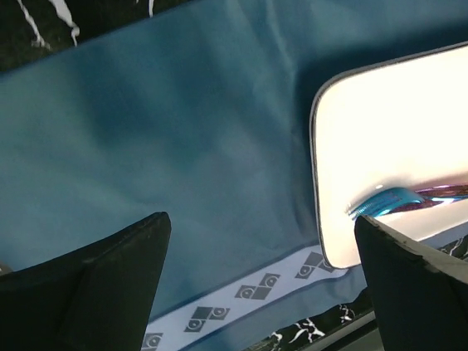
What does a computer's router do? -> A router passes data between networks, such as a home network and the internet.
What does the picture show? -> A white plate with a shiny blue and purple utensil on it rests on a blue cloth, with dark gripper fingers at the bottom edge.
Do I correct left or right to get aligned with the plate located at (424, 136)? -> right
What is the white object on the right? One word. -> Plate
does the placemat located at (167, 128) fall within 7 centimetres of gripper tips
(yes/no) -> no
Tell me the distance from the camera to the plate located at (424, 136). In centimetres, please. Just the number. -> 24.4
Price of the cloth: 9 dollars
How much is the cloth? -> The cloth costs 9 dollars.
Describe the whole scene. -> A blue cloth with a pale patterned band lies on a dark surface with white, vein-like markings. On the right, a white plate with a dark rim holds a shiny blue and purple utensil. Two dark gripper fingers reach in from the bottom of the view.
